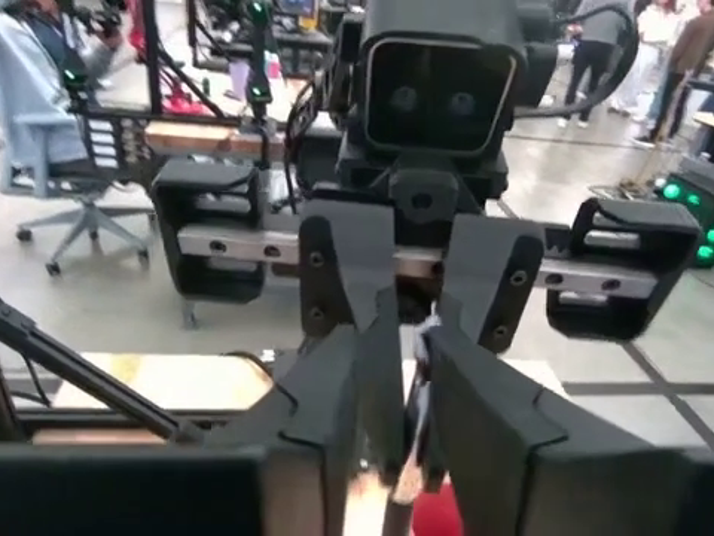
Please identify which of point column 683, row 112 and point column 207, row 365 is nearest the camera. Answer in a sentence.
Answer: It's point column 207, row 365.
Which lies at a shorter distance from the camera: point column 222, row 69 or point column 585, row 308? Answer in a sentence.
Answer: Point column 585, row 308 is closer.
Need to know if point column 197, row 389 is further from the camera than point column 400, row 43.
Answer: yes
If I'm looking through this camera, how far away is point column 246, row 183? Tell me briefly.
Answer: Depth: 16.3 cm.
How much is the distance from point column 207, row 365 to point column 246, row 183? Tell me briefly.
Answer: 61.9 cm or so.
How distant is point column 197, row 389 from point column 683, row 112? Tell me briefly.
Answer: About 456.0 cm, straight-line.
